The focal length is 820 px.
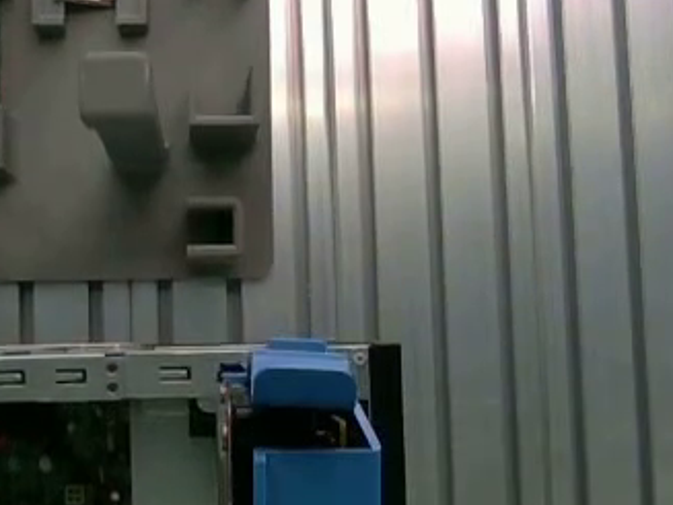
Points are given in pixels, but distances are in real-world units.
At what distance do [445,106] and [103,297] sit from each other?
9.00 inches

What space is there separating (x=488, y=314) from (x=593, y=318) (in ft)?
0.204

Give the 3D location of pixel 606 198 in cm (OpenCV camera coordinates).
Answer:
(15.7, -3.1, 50.3)

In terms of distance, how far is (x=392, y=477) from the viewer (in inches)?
11.78

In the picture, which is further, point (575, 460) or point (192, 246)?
point (575, 460)

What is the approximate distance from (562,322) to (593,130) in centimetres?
11.6

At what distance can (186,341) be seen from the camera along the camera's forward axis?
1.490ft

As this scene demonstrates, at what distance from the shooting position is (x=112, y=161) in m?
0.440

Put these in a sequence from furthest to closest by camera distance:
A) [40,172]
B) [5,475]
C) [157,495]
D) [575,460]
[575,460]
[40,172]
[5,475]
[157,495]

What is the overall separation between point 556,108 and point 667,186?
8.0 cm

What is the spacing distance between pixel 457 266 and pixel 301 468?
0.367 m

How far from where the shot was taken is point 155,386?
0.939ft

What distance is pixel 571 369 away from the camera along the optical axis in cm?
48.9

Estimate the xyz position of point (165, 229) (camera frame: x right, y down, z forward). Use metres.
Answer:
(-0.097, -0.013, 0.455)

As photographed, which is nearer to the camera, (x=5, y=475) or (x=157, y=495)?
(x=157, y=495)

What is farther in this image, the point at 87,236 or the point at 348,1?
the point at 348,1

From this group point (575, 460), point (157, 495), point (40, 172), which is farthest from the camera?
point (575, 460)

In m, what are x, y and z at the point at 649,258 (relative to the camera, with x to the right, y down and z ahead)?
(0.182, 0.004, 0.502)

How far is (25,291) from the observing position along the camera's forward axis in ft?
1.460

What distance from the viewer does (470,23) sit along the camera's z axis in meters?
0.503

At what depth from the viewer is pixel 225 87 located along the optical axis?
468mm

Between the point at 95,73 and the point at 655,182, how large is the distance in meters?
0.341

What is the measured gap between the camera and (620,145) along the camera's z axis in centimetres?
50.8
